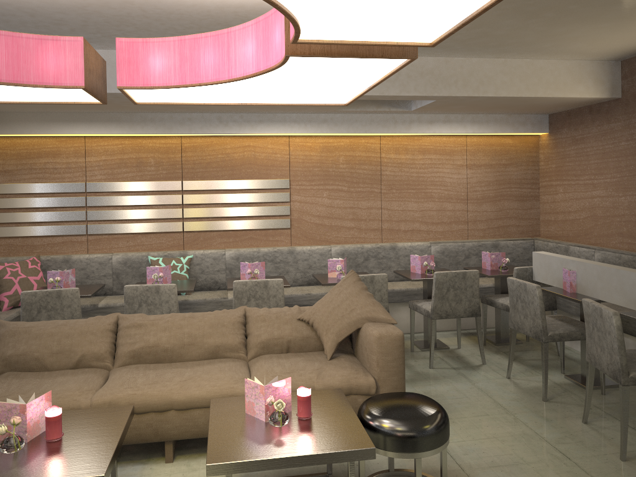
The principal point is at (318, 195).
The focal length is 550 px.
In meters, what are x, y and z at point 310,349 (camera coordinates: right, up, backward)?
(-0.04, -0.97, -3.46)

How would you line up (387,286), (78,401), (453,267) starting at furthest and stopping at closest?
1. (453,267)
2. (387,286)
3. (78,401)

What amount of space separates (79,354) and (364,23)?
8.76ft

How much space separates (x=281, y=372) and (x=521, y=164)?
4.07 m

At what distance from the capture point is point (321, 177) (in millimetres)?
5681

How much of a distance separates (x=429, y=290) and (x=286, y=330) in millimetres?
1849

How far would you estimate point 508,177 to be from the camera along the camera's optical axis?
6.03 m

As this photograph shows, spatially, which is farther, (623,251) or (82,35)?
(623,251)

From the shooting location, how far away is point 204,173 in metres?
5.48

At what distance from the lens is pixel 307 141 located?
223 inches

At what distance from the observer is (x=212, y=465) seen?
2059 millimetres

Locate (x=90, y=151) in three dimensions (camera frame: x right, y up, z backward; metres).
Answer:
(-2.19, 0.43, -5.30)

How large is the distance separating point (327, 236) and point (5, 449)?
12.6 ft

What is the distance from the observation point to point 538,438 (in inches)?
122

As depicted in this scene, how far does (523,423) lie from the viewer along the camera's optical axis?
3303 mm

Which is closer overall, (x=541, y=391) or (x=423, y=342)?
(x=541, y=391)

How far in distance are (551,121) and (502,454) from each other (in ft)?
13.0

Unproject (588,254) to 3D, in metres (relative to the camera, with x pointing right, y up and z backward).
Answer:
(2.48, -0.54, -5.03)

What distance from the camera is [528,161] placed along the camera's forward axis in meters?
6.07

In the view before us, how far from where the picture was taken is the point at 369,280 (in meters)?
4.24

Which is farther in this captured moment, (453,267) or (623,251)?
(453,267)

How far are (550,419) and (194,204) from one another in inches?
143

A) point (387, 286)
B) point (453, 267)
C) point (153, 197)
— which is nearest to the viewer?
point (387, 286)
